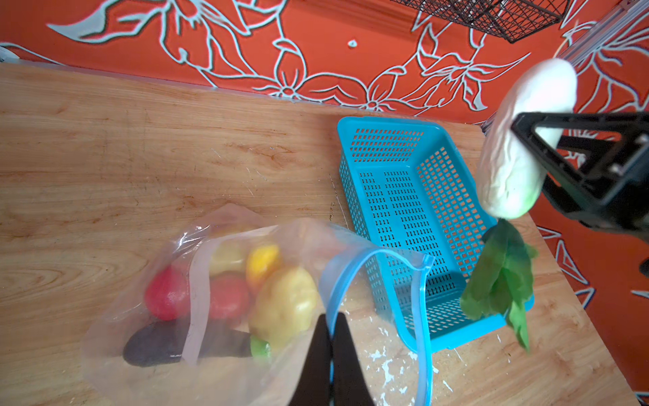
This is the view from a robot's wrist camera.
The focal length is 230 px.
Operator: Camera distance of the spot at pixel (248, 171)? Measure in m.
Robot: About 0.421 m.
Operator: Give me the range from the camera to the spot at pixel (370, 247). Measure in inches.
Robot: It's 4.6 in away.
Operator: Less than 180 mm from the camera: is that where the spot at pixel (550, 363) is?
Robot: Nope.
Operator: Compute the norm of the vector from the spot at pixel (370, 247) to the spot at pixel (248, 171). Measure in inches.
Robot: It comes to 14.0 in.
